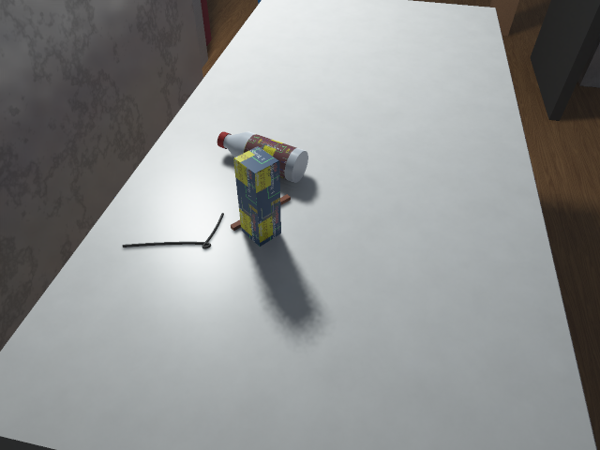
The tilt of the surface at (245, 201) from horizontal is 90 degrees.
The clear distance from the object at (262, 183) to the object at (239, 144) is 8.9 cm.
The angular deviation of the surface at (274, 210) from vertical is 0 degrees.
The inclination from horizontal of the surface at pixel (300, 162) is 89 degrees.
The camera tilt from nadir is 45 degrees.
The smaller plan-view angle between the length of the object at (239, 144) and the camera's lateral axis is 29 degrees.
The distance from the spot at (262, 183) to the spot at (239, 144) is 21.5 cm.
